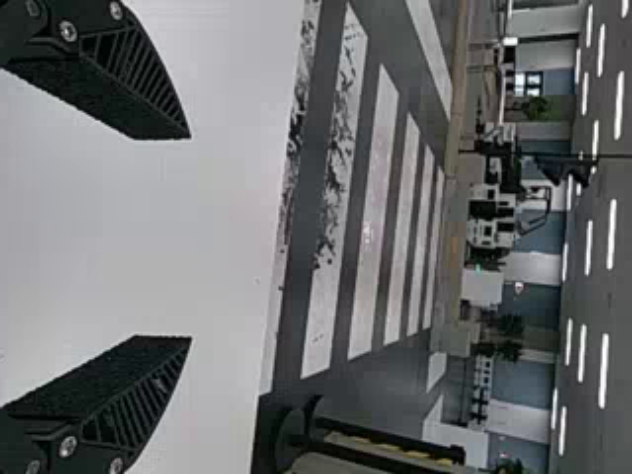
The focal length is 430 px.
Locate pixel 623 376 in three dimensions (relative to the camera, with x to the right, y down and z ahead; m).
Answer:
(4.452, 2.023, 5.948)

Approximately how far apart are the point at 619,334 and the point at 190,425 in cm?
775.0

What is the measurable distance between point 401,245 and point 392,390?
58.40 inches

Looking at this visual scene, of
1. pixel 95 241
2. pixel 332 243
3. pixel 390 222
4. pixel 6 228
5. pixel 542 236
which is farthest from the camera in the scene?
pixel 542 236

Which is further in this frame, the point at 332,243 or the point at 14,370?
the point at 332,243

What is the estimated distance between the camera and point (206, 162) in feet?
1.48

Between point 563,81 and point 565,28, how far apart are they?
1.58 metres

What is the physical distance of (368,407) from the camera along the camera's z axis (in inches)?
142.51

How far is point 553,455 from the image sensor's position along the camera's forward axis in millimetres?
11245

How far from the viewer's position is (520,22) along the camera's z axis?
13.31 metres

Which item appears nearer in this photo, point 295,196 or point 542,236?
point 295,196

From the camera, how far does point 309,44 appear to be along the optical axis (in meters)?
2.19

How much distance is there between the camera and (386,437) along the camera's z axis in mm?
2405

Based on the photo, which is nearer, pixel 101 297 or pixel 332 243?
pixel 101 297

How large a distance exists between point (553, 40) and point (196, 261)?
16.52 meters

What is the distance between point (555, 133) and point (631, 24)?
650.7 cm

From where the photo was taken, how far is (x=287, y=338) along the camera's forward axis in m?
2.23

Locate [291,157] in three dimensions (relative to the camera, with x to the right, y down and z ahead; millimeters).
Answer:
(-120, -396, 2132)

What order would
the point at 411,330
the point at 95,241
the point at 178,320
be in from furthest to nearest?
the point at 411,330, the point at 178,320, the point at 95,241

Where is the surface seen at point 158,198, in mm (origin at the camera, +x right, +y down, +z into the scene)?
(-142, -35, 397)

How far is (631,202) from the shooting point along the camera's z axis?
6.25 meters

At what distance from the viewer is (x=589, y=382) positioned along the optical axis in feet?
26.66

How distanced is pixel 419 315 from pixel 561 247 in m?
9.64
